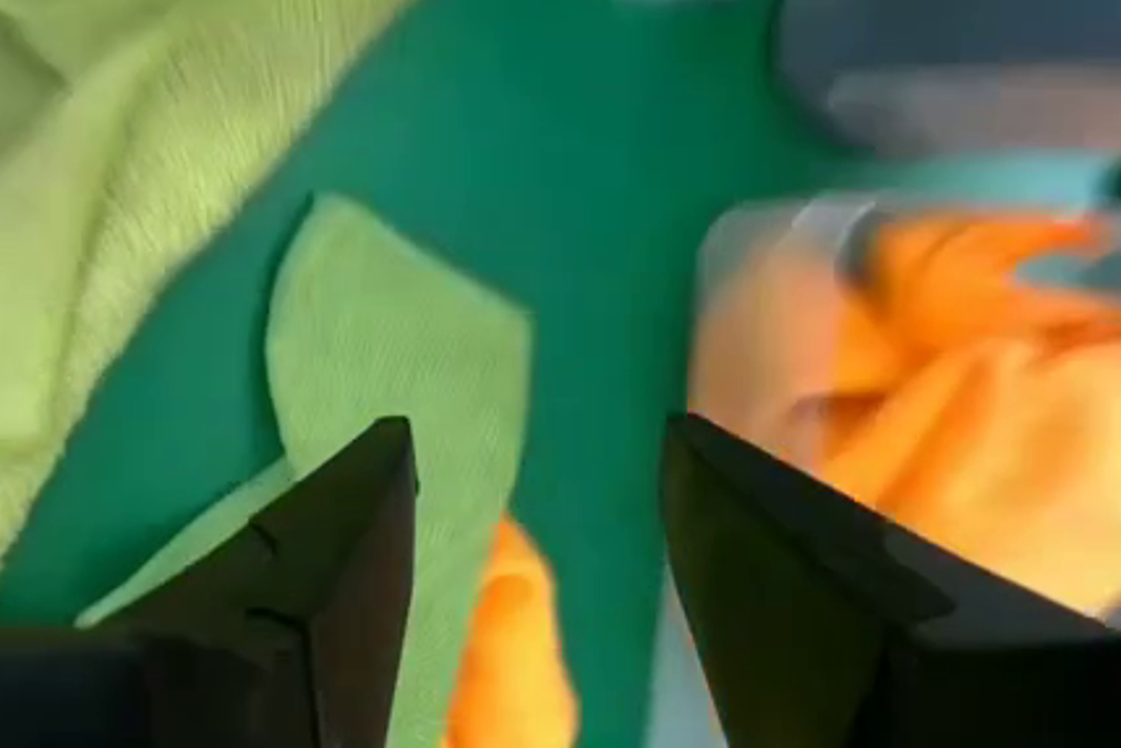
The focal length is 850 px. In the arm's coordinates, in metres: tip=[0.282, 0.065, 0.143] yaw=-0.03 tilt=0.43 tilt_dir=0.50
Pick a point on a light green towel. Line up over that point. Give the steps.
Light green towel: pixel (395, 341)
Where the gripper would land: (301, 313)
Gap right in the picture ≈ 0.026 m
Gap up in the picture ≈ -0.008 m
Picture right, in the arm's axes = (cos(yaw), sin(yaw)) = (cos(-0.03), sin(-0.03)) = (1.000, -0.030)
Picture up, in the arm's axes = (-sin(yaw), cos(yaw)) = (0.030, 1.000)
Move = gap right × picture right + gap up × picture up = 0.026 × (1.000, -0.030) + (-0.008) × (0.030, 1.000) = (0.026, -0.009) m
Goal = tip + move = (0.282, 0.065) + (0.026, -0.009) = (0.308, 0.056) m
Distance to move = √(0.026² + (-0.009)²) = 0.028 m
Lined up to begin with (within 0.02 m)? 0.028 ≥ 0.02, so no
